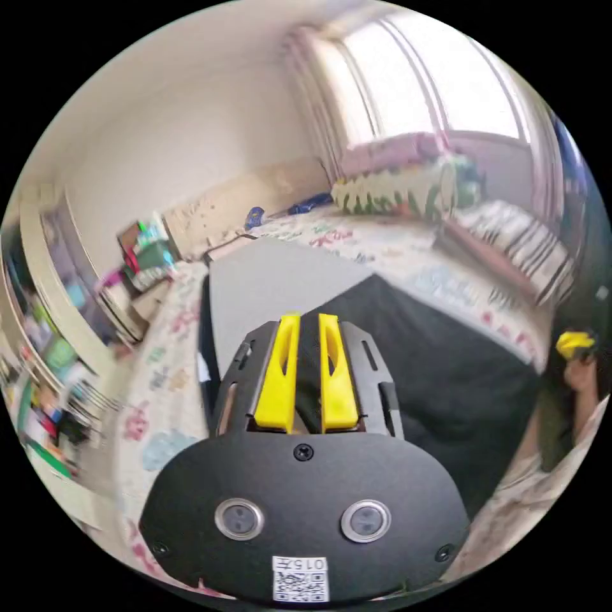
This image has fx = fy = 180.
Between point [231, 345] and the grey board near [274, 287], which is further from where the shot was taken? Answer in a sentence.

The grey board near [274, 287], it's more distant.

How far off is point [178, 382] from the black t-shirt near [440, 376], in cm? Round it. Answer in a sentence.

I'd say 59 cm.

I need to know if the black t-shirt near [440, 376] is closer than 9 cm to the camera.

no

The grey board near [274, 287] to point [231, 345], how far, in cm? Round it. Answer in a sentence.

It comes to 27 cm.

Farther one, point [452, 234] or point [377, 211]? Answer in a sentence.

That would be point [377, 211].

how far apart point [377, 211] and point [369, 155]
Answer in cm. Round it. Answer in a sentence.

It comes to 50 cm.

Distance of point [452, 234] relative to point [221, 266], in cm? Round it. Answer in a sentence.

It comes to 127 cm.

